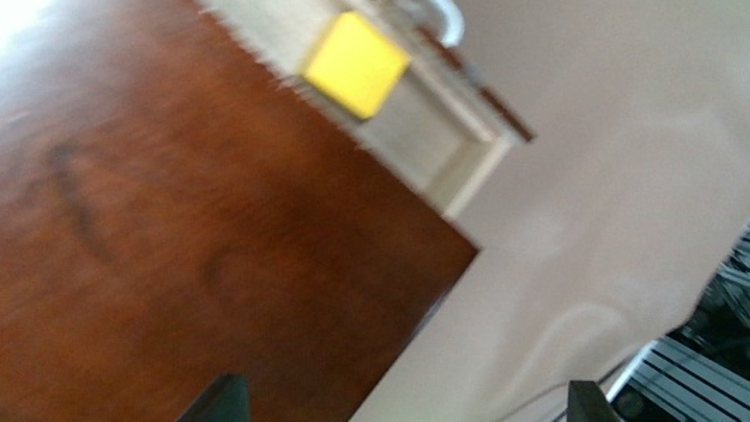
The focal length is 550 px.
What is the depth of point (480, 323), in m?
0.66
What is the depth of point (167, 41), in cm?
26.8
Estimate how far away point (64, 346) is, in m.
0.28
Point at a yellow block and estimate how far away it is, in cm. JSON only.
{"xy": [354, 65], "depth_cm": 36.4}
